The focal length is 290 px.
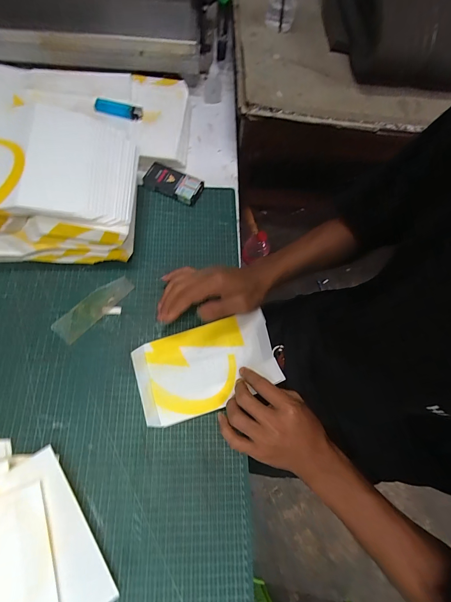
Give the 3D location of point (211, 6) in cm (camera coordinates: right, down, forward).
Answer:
(-2.7, -52.1, 54.1)

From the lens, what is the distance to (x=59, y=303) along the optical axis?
1.385 ft

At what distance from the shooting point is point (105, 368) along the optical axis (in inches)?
15.35

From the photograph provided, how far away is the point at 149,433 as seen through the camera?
366mm

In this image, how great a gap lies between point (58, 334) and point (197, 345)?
7.79 inches

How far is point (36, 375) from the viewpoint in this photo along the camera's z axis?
1.247 ft

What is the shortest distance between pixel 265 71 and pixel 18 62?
487mm

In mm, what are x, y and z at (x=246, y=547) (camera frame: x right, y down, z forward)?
(24, 287, 330)

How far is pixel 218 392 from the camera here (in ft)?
1.245

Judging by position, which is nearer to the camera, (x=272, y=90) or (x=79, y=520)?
(x=79, y=520)

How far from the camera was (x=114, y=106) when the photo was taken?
52.0cm

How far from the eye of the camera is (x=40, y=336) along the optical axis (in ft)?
1.313

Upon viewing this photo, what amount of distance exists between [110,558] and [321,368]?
14.77 inches

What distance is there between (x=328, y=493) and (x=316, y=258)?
0.301 metres

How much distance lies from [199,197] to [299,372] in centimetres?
34.1

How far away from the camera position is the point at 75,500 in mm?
318

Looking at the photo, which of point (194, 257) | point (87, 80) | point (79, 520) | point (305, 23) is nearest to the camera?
point (79, 520)

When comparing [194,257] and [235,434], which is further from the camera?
[194,257]

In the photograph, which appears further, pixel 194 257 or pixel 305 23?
pixel 305 23

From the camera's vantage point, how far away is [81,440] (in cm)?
35.5

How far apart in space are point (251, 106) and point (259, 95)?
0.025 m

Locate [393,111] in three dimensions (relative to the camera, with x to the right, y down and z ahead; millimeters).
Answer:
(290, -326, 534)

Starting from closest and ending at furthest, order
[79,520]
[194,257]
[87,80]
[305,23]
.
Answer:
1. [79,520]
2. [194,257]
3. [87,80]
4. [305,23]
